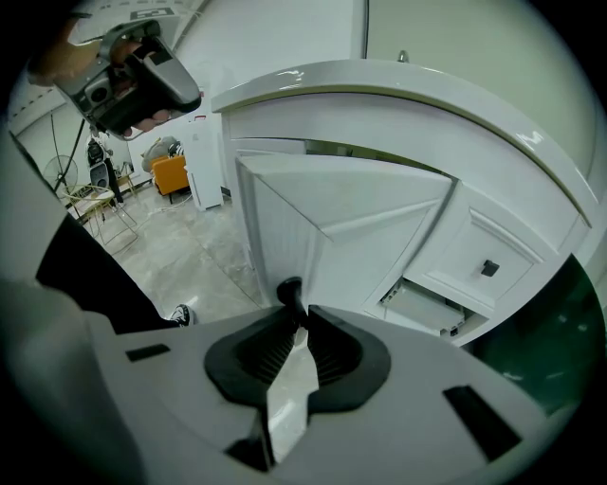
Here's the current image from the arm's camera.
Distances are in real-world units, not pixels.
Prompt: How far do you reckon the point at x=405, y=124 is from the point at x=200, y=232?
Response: 132.8 cm

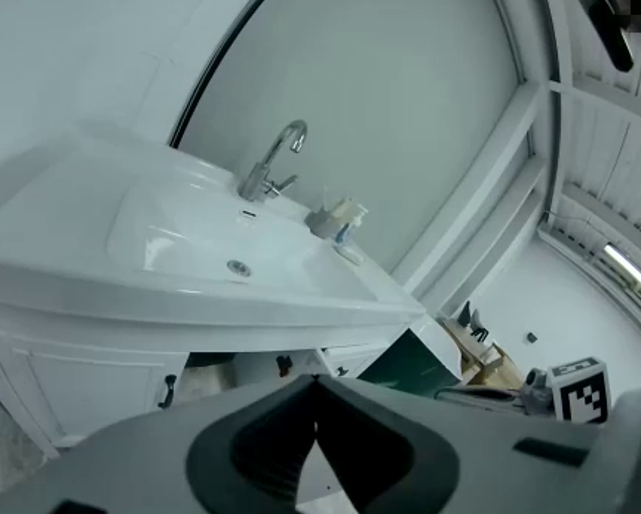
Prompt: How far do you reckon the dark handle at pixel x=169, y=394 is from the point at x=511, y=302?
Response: 485.4 cm

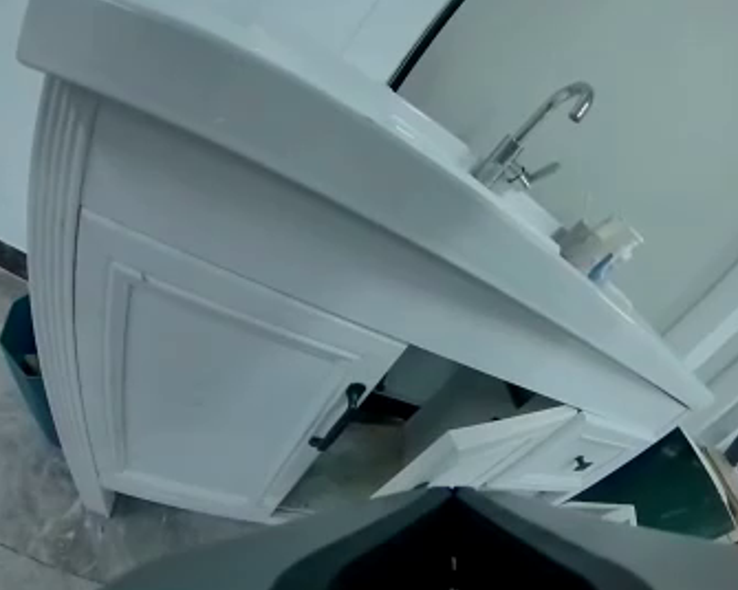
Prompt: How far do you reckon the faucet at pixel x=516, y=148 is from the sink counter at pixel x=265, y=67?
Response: 56.8 cm

